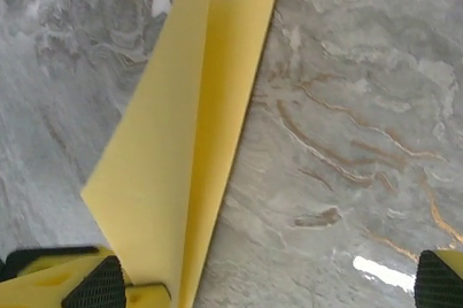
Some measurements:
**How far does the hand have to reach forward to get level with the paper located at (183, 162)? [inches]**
3.6 in

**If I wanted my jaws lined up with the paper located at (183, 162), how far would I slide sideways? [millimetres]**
left: 35 mm

